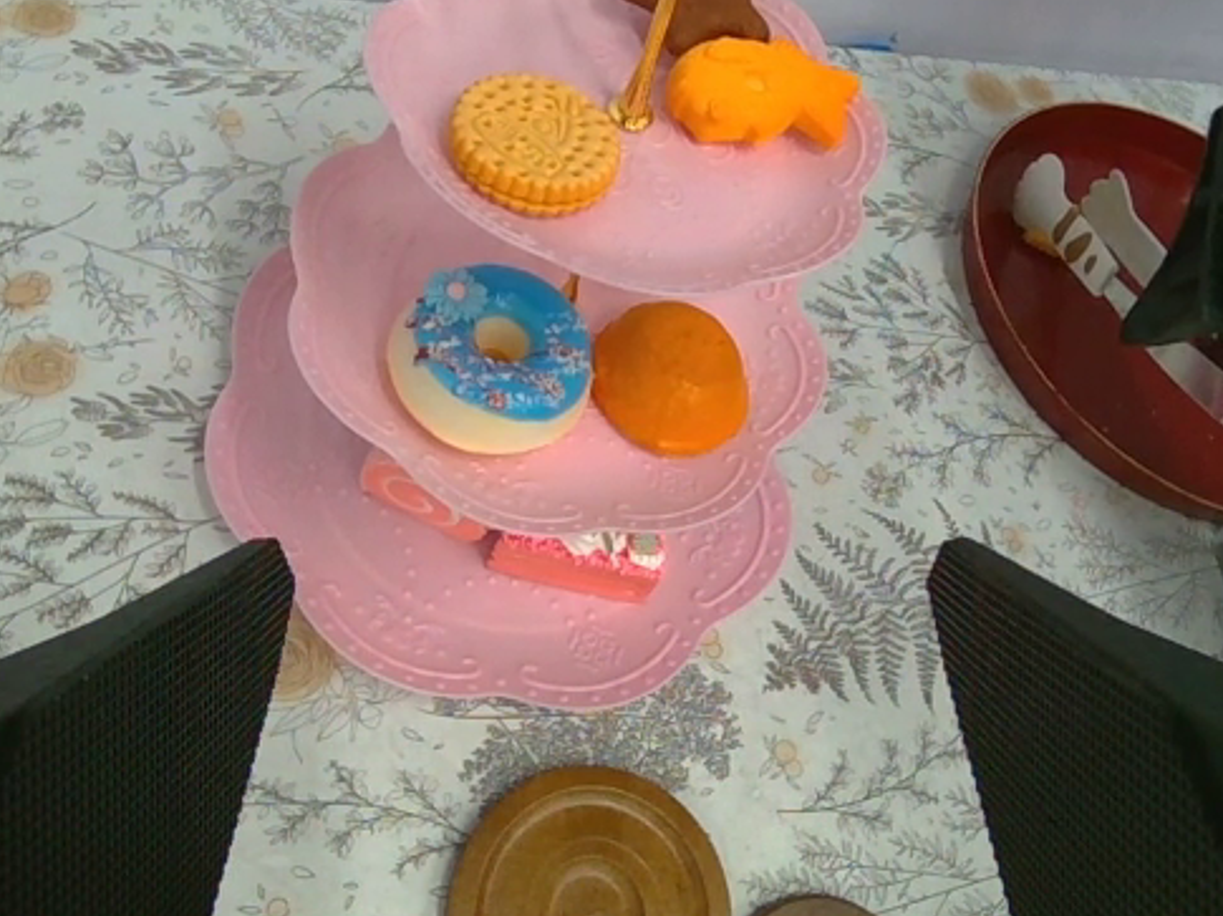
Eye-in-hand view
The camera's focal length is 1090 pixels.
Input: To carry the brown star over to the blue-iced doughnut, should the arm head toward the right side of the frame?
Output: No.
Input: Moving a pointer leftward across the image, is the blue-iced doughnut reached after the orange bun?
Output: Yes.
